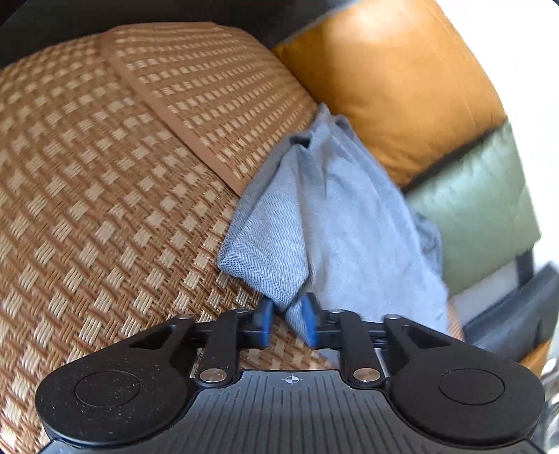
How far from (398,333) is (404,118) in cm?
50.0

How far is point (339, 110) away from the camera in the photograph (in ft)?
1.59

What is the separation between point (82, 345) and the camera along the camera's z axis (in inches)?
3.05

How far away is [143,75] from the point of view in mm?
162

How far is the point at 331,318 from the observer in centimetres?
10.1

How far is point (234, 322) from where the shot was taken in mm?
90

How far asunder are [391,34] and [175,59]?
1.313 ft

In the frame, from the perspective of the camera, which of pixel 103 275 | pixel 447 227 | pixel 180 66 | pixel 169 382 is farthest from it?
pixel 447 227

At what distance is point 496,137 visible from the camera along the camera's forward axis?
448mm

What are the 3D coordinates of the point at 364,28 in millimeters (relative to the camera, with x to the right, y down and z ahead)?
(143, -402, 366)

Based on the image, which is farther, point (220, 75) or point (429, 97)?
point (429, 97)

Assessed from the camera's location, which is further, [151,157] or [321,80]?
[321,80]

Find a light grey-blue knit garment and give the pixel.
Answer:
(335, 224)

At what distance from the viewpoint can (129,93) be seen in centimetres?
14.6

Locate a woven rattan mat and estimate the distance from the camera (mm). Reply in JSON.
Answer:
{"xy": [105, 210], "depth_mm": 110}

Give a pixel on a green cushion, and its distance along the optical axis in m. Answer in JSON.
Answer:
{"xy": [482, 206], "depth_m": 0.519}

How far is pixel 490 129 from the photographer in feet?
1.46

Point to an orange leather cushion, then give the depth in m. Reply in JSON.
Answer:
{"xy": [391, 87], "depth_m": 0.422}

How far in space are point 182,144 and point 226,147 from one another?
0.151 feet

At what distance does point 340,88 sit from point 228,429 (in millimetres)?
547

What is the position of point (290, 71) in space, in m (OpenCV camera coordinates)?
(0.001, -0.350, 0.467)
